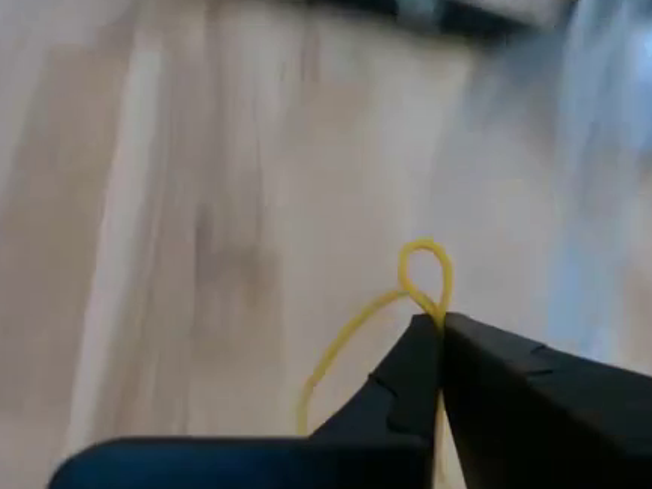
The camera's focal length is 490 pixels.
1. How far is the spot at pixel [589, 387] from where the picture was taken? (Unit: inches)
about 2 in
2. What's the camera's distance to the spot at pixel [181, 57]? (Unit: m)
about 0.35 m
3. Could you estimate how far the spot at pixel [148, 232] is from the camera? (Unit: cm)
about 27 cm
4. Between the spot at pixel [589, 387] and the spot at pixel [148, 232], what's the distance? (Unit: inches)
about 10 in
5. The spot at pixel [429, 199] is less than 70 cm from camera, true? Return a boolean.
true
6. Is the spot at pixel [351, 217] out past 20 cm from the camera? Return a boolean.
true
